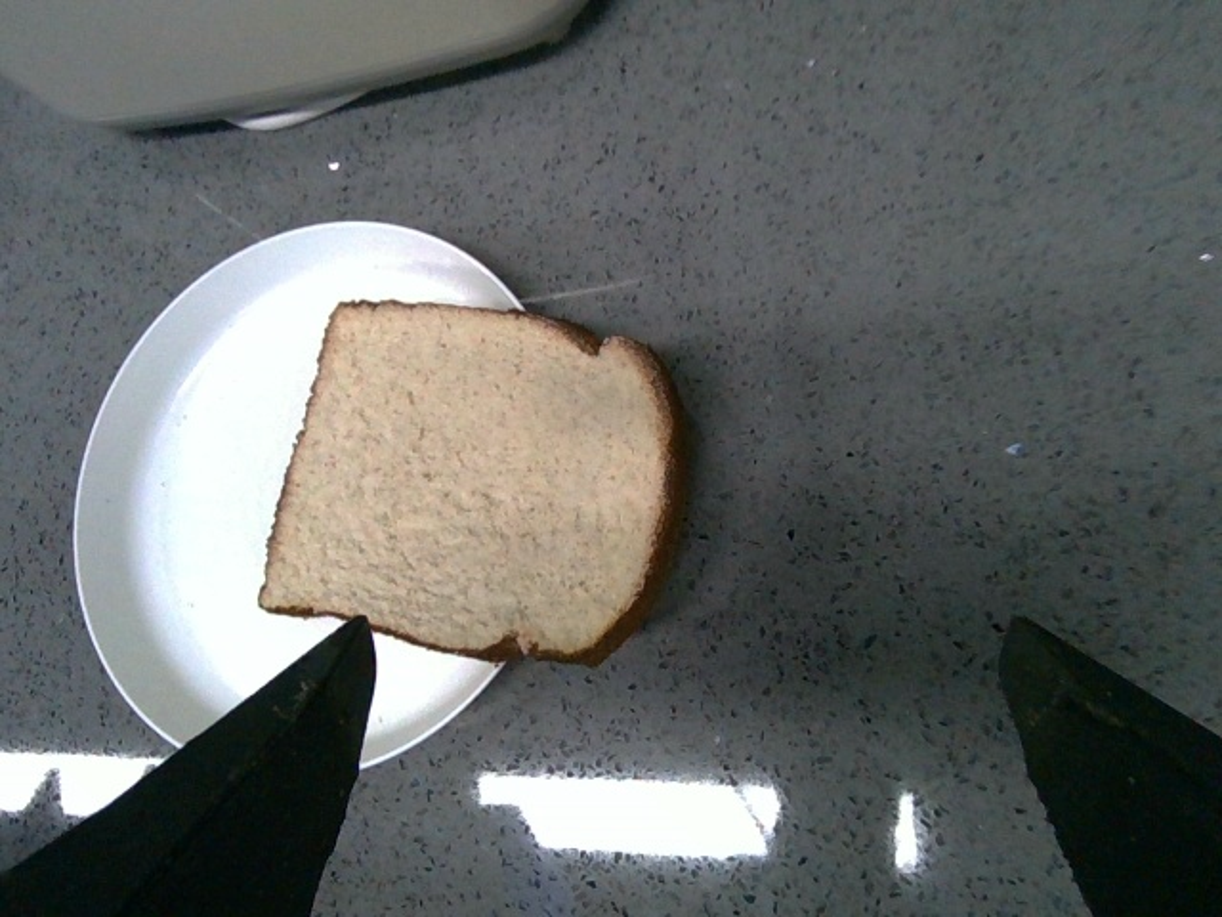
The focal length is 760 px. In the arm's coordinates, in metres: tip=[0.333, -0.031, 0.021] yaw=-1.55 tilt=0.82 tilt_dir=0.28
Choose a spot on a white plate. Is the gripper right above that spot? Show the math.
White plate: at (197, 425)
Where the gripper would land: (755, 657)
Gap right in the picture ~ -0.205 m
Gap up in the picture ~ 0.083 m
Picture right, in the arm's axes = (cos(yaw), sin(yaw)) = (cos(-1.55), sin(-1.55)) = (0.021, -1.000)
Picture up, in the arm's axes = (-sin(yaw), cos(yaw)) = (1.000, 0.021)
Move = gap right * picture right + gap up * picture up = -0.205 * (0.021, -1.000) + 0.083 * (1.000, 0.021) = (0.079, 0.207) m
Target = tip + move = (0.333, -0.031) + (0.079, 0.207) = (0.412, 0.176) m
Distance to move = sqrt(0.079**2 + 0.207**2) = 0.222 m
Lined up (within 0.02 m)? 0.222 >= 0.02, so no
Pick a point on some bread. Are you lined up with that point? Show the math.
Bread: at (482, 491)
Where the gripper would land: (755, 657)
Gap right in the picture ~ -0.075 m
Gap up in the picture ~ 0.047 m
Picture right, in the arm's axes = (cos(yaw), sin(yaw)) = (cos(-1.55), sin(-1.55)) = (0.021, -1.000)
Picture up, in the arm's axes = (-sin(yaw), cos(yaw)) = (1.000, 0.021)
Move = gap right * picture right + gap up * picture up = -0.075 * (0.021, -1.000) + 0.047 * (1.000, 0.021) = (0.045, 0.076) m
Target = tip + move = (0.333, -0.031) + (0.045, 0.076) = (0.378, 0.045) m
Distance to move = sqrt(0.045**2 + 0.076**2) = 0.088 m
Lined up (within 0.02 m)? 0.088 >= 0.02, so no
